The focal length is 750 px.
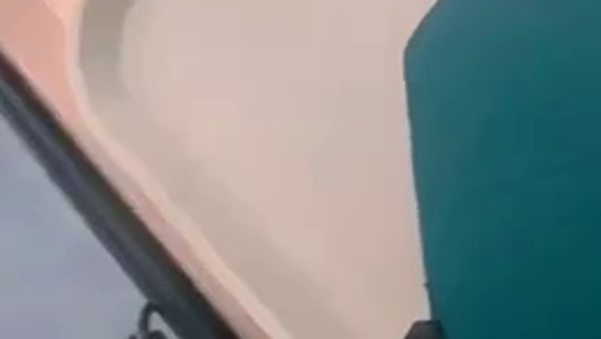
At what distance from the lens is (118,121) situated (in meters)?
0.429

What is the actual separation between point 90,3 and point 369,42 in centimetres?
17.2

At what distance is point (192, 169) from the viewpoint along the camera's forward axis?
411 millimetres

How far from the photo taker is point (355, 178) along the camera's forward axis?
35.7 centimetres

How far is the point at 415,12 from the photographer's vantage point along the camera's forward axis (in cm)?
34.6

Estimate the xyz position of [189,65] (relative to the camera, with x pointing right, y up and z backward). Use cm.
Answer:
(-5.8, 5.6, -42.0)

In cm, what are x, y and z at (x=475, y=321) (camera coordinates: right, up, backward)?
(2.2, -1.9, -9.2)

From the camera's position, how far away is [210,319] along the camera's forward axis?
397 millimetres

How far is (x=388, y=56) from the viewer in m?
0.352

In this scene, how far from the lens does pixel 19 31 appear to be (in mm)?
505

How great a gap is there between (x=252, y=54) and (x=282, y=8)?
0.094ft

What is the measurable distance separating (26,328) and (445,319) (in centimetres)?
173.7

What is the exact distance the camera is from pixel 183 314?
0.403m

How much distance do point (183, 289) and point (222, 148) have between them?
8.0 centimetres

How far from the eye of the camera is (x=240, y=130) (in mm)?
398

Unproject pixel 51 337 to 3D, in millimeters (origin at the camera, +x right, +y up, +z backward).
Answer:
(-529, -365, -1638)
